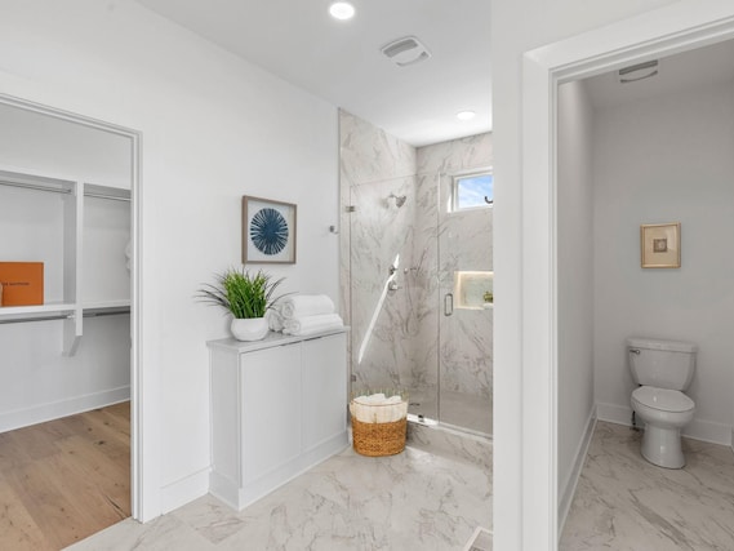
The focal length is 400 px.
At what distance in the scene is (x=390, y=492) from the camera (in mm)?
2337

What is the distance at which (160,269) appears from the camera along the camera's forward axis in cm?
216

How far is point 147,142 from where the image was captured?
2.10 meters

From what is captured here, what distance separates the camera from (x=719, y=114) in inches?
117

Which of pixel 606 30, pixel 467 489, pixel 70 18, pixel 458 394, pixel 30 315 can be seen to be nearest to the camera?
pixel 606 30

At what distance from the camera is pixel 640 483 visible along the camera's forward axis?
244 centimetres

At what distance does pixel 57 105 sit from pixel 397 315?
2662 millimetres

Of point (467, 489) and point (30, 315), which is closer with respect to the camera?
point (467, 489)

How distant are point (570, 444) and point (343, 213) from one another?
7.46 feet

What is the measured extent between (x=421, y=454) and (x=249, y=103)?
8.69ft

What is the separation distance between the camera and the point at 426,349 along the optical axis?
367 cm

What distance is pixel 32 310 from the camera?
9.56ft

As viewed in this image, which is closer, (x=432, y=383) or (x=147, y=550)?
(x=147, y=550)

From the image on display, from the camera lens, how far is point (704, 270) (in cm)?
301

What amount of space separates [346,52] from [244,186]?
3.45 ft

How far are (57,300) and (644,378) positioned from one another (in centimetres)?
474

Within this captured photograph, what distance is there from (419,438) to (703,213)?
2722 millimetres

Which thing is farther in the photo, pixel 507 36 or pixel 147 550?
pixel 147 550

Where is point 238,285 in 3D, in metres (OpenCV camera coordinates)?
(-0.77, 0.06, 2.40)

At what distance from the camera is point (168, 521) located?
82.1 inches

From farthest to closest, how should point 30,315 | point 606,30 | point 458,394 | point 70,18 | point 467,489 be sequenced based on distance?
point 458,394
point 30,315
point 467,489
point 70,18
point 606,30

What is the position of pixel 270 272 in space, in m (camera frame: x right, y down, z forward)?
(-0.67, -0.02, 2.80)

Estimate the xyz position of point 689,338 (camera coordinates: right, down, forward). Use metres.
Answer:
(2.49, 0.49, 3.07)
